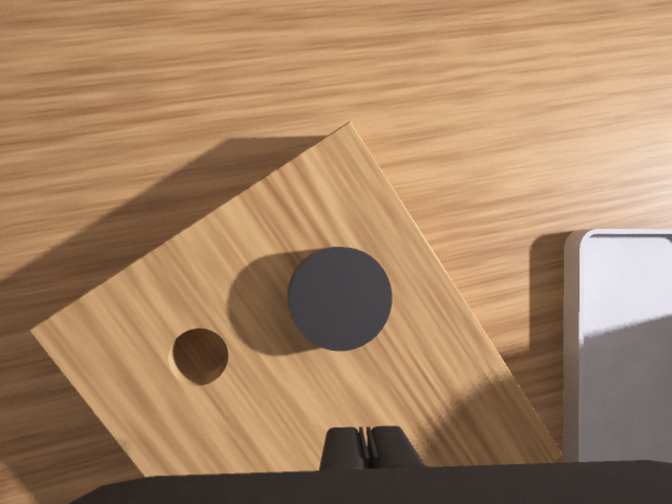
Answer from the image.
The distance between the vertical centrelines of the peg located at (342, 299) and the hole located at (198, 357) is 5.1 cm.
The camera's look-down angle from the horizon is 79°.
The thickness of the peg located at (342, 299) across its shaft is 3.5 cm.
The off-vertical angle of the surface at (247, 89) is 90°.
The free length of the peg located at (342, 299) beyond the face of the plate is 1.0 cm.
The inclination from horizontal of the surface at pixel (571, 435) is 90°.
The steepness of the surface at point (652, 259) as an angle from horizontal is 0°.
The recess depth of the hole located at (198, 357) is 1.9 cm.
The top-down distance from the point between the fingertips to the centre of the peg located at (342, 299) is 4.3 cm.
